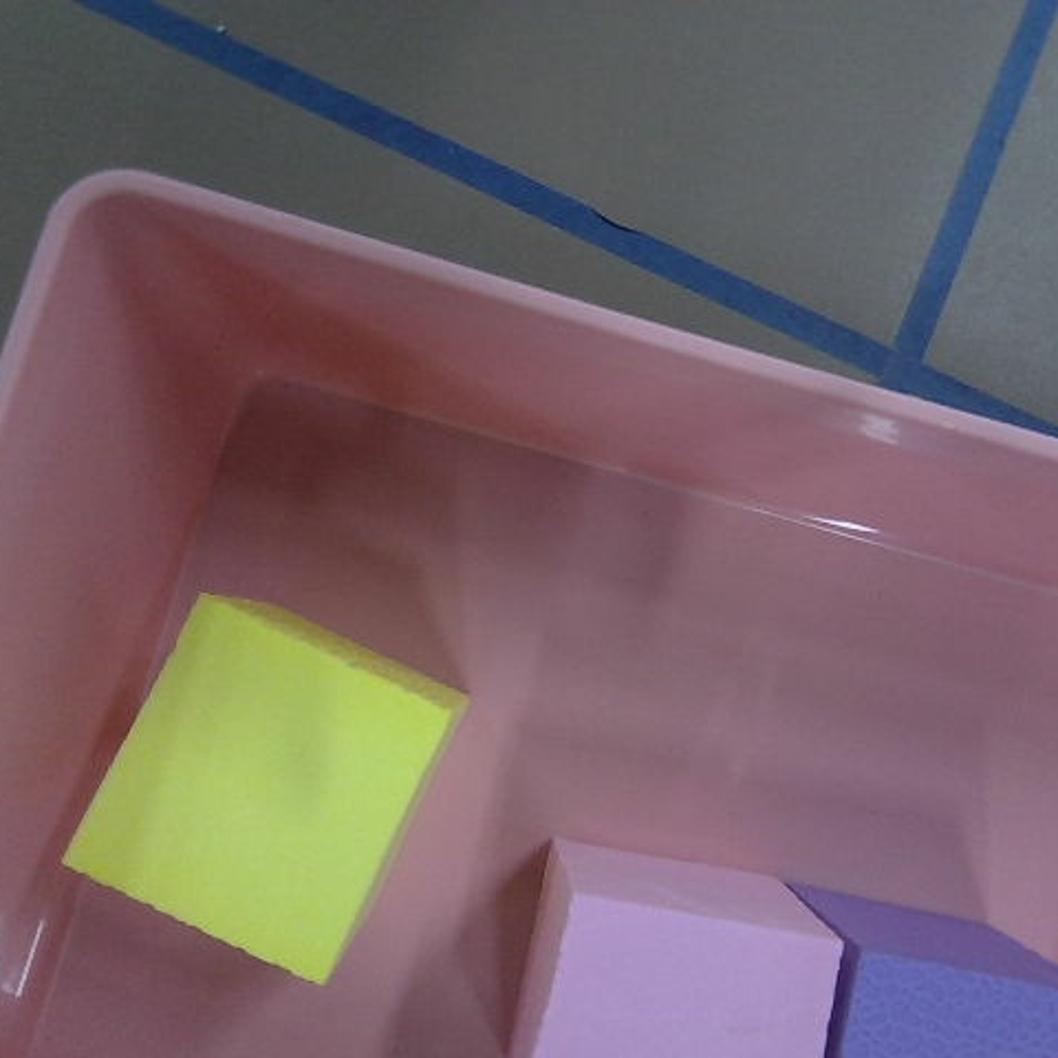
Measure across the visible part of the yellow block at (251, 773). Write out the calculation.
True size: about 6.2 cm
Edge pixels: (138, 719), (396, 843)
Apparent size = sqrt((396 - 138)^2 + (843 - 719)^2) = 286 px
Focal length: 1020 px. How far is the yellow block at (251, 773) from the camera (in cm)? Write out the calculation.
Distance = focal length * true size / apparent size = 1020 * 6.2 / 286 = 22.1 cm
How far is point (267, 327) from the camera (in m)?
0.252
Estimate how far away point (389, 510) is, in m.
0.287
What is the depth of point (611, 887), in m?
0.237
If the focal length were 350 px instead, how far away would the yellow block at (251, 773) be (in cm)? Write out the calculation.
Distance = focal length * true size / apparent size = 350 * 6.2 / 286 = 7.6 cm
